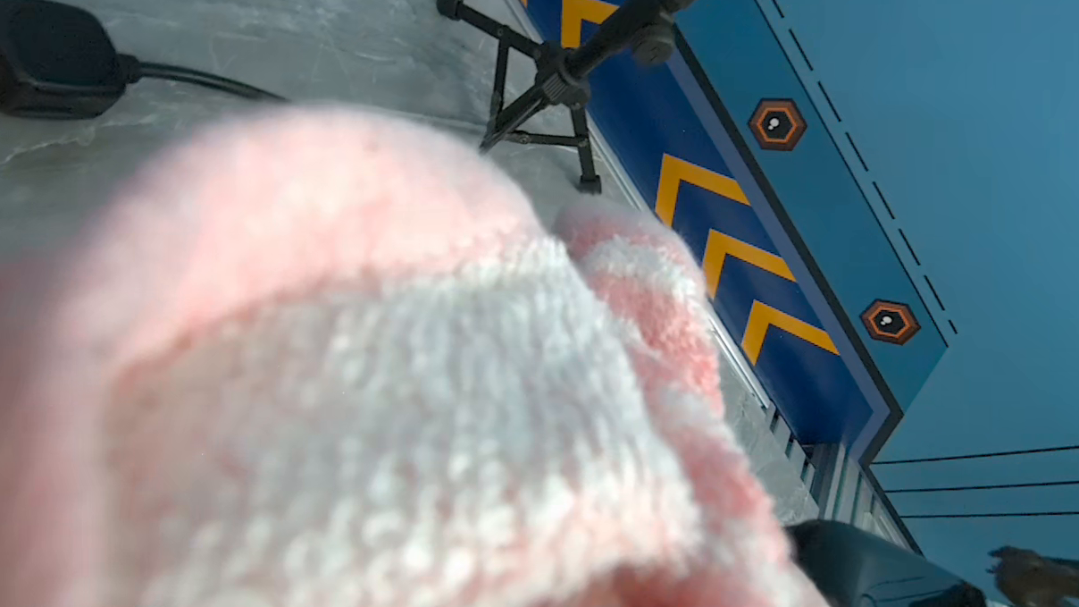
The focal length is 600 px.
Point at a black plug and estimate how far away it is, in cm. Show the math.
Pixel: (47, 66)
Opposite edges: (37, 117), (56, 2)
Size in the image = sqrt((56 - 37)^2 + (117 - 2)^2) = 117 px
Real size: about 4.4 cm
Depth = focal length * real size / size in the image = 600 * 4.4 / 117 = 22.6 cm
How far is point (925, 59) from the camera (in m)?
0.42
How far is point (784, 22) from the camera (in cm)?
46.0
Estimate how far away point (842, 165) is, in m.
0.49
